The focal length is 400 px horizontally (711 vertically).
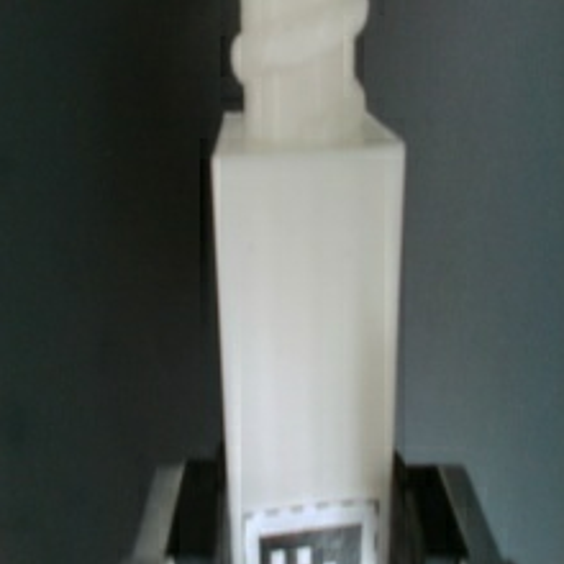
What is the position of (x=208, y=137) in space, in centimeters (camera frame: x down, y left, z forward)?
(-3.1, 2.8, 15.6)

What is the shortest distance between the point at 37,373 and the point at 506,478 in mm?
209

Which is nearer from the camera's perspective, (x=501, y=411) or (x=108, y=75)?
(x=108, y=75)

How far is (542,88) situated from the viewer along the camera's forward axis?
0.16m

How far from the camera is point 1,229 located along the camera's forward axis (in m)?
0.16

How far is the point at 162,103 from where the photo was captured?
0.502 ft

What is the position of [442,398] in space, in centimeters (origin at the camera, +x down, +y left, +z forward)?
(2.9, -7.2, 18.2)

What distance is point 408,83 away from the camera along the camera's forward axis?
0.16 metres

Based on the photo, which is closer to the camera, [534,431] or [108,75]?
[108,75]

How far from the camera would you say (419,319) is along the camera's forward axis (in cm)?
17.5

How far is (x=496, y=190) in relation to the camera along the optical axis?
0.548 ft

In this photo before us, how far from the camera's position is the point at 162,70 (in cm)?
15.1

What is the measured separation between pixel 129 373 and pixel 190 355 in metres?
0.03

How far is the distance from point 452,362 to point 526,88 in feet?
0.23

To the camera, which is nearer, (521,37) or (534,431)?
(521,37)

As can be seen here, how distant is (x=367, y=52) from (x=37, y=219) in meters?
0.13

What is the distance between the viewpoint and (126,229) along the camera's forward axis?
160 mm

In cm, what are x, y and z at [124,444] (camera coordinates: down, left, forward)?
(3.9, 6.8, 17.6)

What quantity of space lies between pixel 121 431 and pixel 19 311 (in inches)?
1.90

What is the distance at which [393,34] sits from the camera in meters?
0.15

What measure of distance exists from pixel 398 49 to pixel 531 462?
12.7 cm
